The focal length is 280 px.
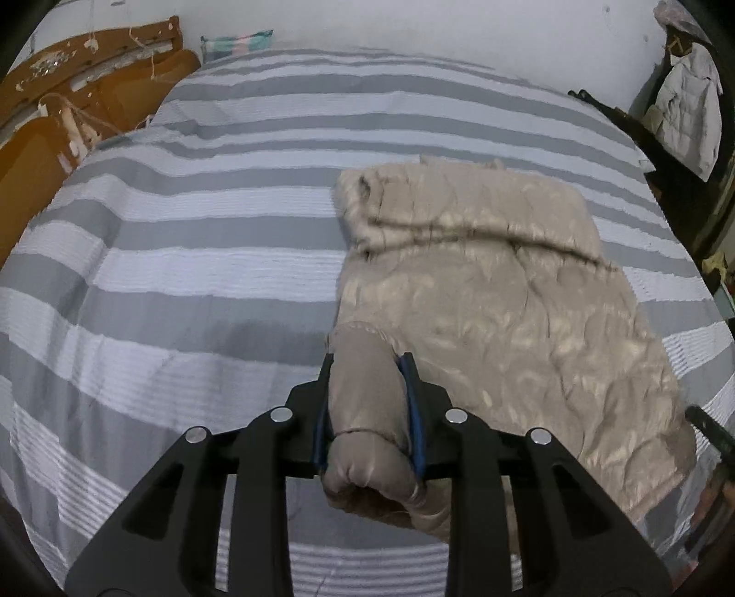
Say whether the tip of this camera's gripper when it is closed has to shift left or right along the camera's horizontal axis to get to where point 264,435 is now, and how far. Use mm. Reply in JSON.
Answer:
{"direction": "left", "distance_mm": 29}

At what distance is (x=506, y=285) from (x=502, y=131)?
0.751 metres

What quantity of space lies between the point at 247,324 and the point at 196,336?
0.068 meters

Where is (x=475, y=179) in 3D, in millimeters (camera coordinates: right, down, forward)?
(168, -184, 397)

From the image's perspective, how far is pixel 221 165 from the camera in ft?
1.896

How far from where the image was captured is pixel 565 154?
0.755m

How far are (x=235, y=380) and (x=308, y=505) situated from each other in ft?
0.479

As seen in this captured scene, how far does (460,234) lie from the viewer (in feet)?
1.186

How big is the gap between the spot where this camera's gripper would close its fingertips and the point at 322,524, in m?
0.175

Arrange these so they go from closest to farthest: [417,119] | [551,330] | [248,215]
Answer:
[551,330] → [248,215] → [417,119]

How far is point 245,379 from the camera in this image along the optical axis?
26.6cm

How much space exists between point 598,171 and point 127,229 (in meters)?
1.437

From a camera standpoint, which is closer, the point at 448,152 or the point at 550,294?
the point at 550,294

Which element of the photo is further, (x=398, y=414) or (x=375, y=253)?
(x=375, y=253)

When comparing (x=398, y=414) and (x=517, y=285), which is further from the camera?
(x=517, y=285)

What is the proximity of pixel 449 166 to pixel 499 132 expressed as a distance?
572mm

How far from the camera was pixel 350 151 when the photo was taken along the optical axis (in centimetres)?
62.2

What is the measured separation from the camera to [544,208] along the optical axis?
378 millimetres

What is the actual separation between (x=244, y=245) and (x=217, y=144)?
0.541 m

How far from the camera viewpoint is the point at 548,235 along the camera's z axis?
35.3 centimetres

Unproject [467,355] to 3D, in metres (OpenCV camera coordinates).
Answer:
(0.094, 0.055, 0.254)

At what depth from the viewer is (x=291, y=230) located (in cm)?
42.1

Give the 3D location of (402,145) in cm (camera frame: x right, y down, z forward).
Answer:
(8.9, -39.8, 67.2)

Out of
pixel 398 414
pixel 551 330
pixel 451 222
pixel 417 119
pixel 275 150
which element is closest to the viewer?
pixel 398 414

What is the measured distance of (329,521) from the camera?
7.41 inches

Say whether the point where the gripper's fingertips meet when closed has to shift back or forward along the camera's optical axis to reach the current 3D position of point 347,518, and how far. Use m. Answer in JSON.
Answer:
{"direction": "forward", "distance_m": 0.062}

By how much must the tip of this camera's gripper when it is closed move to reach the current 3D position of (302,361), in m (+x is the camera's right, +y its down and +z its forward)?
(-0.069, 0.032, 0.155)
